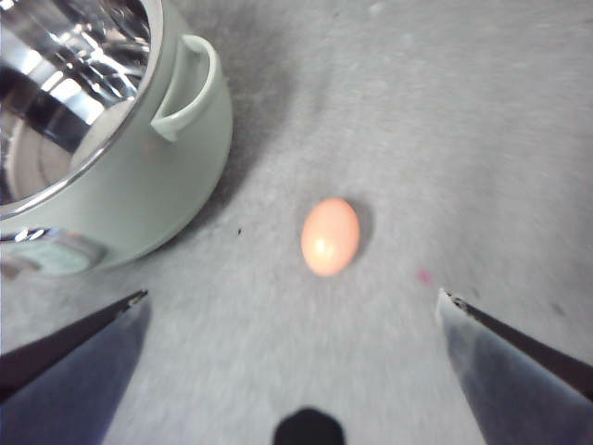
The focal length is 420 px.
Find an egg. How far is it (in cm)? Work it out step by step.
Position in the image: (329, 236)
Endpoints: (330, 198), (330, 275)
Apparent span = 275 - 198 = 77 px
True span ~ 5.8 cm
Distance from the camera = focal length * true span / apparent span = 420 * 5.8 / 77 = 31.6 cm
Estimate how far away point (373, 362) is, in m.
0.299
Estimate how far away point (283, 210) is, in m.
0.358
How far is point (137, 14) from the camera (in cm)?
31.8
